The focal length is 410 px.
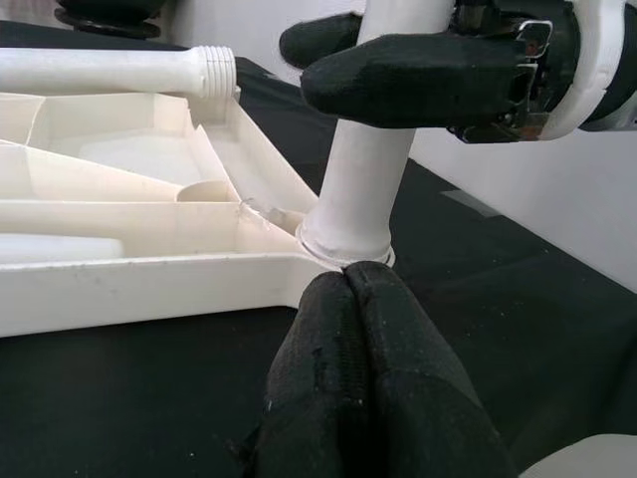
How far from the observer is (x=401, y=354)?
62mm

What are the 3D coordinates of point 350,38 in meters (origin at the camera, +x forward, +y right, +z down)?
(0.176, 0.013, -0.088)

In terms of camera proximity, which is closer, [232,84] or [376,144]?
[376,144]

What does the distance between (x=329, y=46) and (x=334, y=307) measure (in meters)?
0.14

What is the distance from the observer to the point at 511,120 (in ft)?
0.43

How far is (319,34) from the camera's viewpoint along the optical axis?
0.579 feet

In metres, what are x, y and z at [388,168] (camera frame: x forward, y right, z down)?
(0.191, 0.031, -0.033)

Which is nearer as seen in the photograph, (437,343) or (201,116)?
(437,343)

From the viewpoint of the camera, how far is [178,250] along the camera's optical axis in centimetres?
20.8

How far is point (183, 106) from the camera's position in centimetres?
37.1

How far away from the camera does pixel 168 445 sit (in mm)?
154

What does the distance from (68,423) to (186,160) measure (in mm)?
230

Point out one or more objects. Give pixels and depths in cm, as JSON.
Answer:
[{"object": "leg", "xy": [363, 190], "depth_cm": 19.6}]

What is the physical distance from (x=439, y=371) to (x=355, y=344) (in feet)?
0.05

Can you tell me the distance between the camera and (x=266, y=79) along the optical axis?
0.69 metres

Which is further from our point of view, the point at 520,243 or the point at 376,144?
the point at 520,243

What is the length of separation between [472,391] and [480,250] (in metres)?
0.32

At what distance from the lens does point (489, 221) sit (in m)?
0.42
